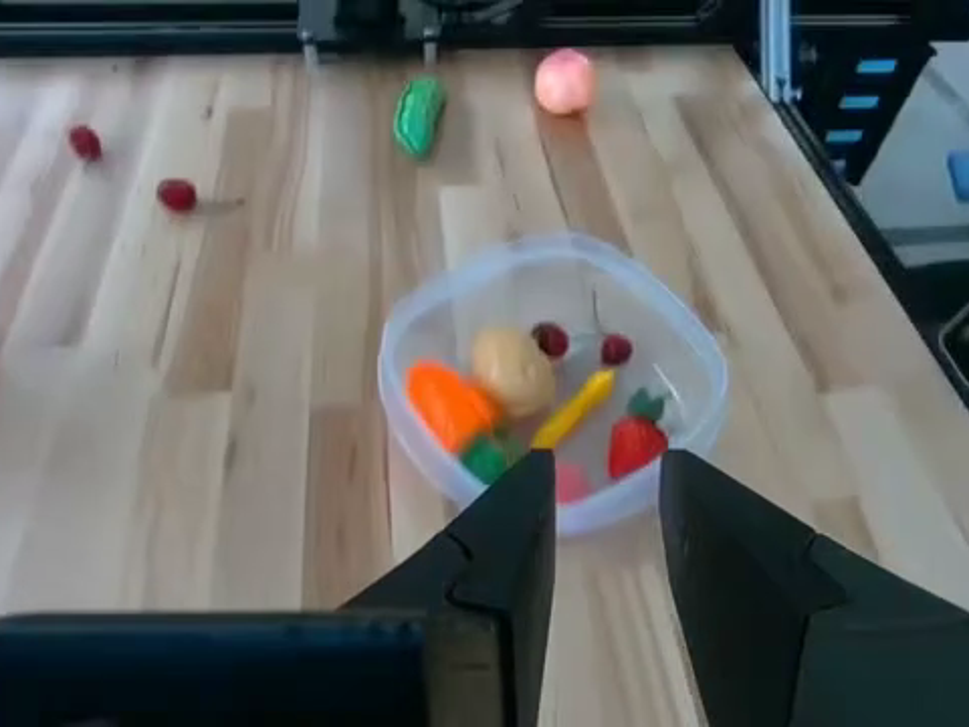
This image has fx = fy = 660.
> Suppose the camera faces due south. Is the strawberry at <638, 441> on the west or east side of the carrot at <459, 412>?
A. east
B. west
B
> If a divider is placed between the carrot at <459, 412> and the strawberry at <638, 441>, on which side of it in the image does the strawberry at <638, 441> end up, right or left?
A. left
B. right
B
